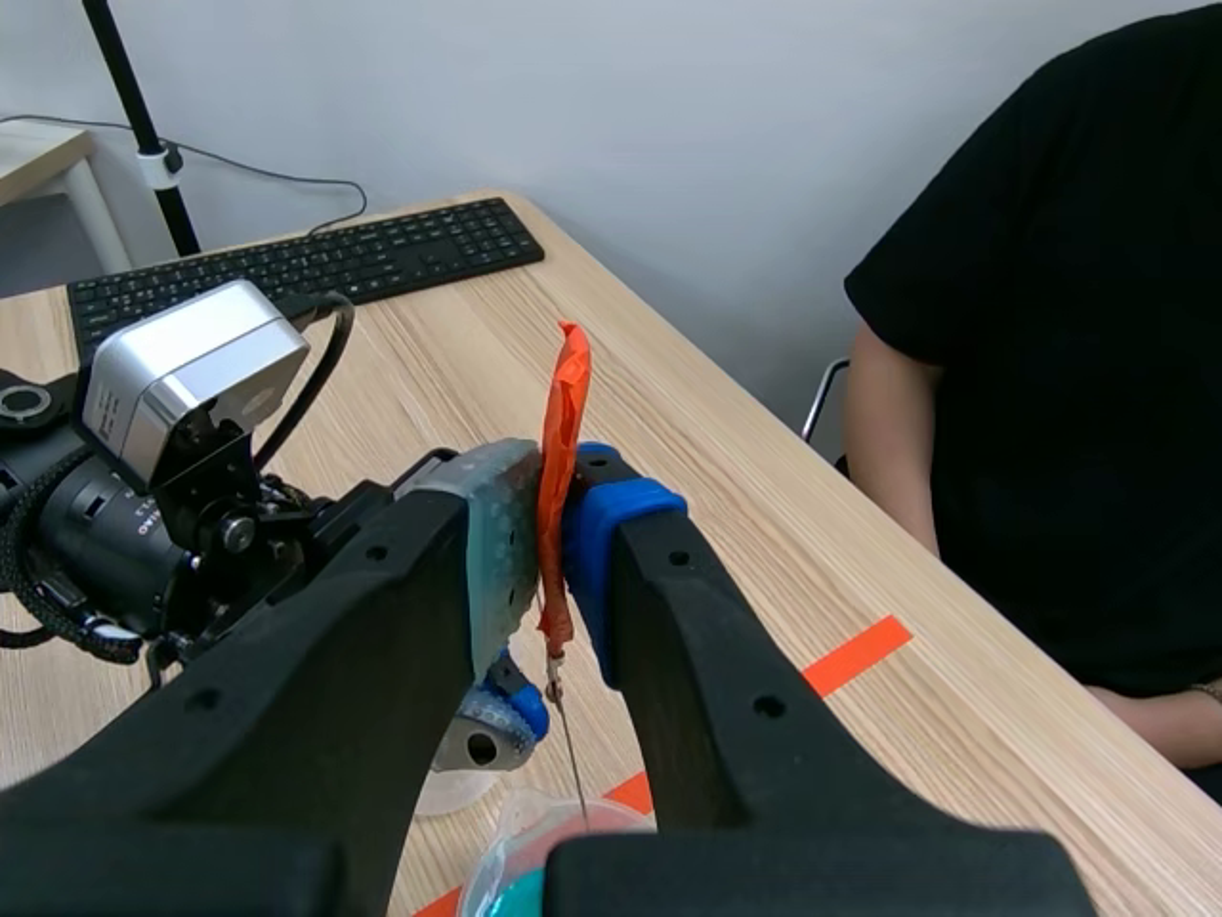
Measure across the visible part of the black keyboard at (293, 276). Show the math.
Real size ≈ 41.3 cm
Edge pixels: (72, 323), (524, 228)
Apparent size = √((524 - 72)² + (323 - 228)²) = 462 px
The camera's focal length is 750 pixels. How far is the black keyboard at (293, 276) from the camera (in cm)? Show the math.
Depth = focal length × real size / apparent size = 750 × 41.3 / 462 = 67.0 cm
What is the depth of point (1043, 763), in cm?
42.1
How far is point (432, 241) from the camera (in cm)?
74.9
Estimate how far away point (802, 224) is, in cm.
85.8
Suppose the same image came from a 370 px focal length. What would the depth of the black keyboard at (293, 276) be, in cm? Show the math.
Depth = focal length × real size / apparent size = 370 × 41.3 / 462 = 33.1 cm
